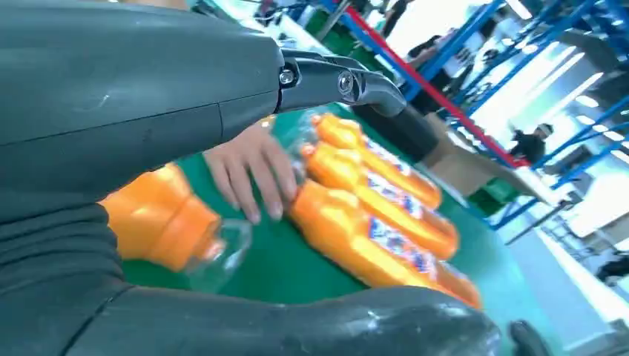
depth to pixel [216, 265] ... 25.8 cm
